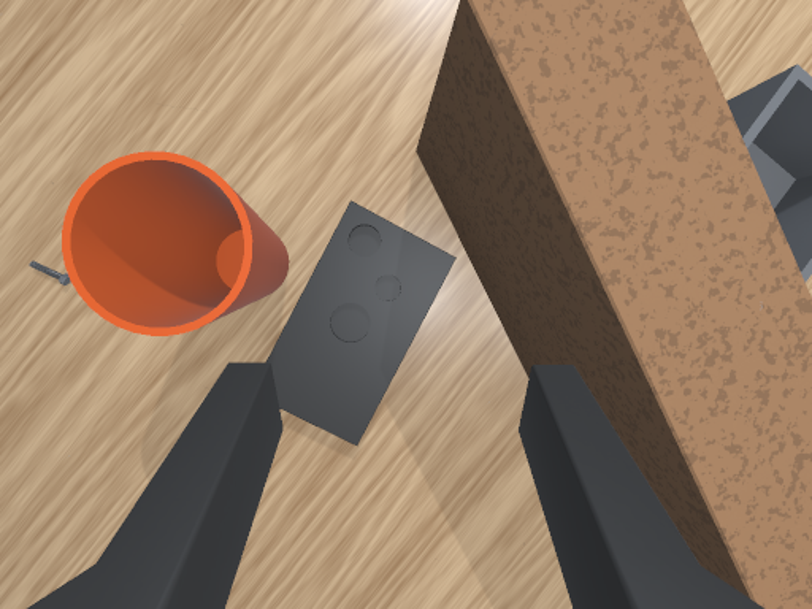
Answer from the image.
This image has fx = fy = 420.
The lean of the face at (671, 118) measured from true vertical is 90 deg.
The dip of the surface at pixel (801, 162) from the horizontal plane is 90 deg.
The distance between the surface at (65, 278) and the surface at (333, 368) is 167 mm.
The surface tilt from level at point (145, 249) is 85 deg.
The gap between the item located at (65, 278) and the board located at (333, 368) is 127 mm.
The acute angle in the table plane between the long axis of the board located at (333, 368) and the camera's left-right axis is 62 deg.
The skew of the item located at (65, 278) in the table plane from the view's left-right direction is 26 deg.
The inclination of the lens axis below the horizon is 85 deg.
